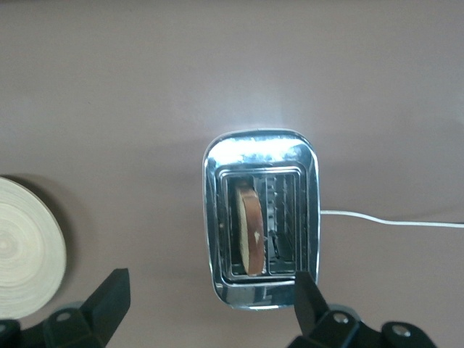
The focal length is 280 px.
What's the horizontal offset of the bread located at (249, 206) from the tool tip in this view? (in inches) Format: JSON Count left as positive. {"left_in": -1.2}
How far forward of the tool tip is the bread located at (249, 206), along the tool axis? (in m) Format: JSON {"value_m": 0.170}
